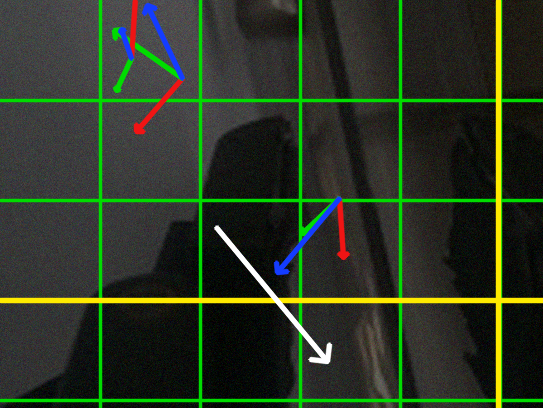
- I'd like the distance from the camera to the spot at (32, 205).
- The spot at (32, 205) sits about 143 mm away.
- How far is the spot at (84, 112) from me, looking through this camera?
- It's roughly 147 mm from the lens.
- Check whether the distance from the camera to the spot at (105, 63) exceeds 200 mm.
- No
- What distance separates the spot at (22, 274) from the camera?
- It's 141 mm away.
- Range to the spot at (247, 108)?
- Approximately 147 mm.
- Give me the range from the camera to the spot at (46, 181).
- It's roughly 144 mm from the lens.
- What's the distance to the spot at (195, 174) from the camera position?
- About 148 mm.
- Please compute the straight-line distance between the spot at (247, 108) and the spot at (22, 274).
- Straight line: 52 mm.
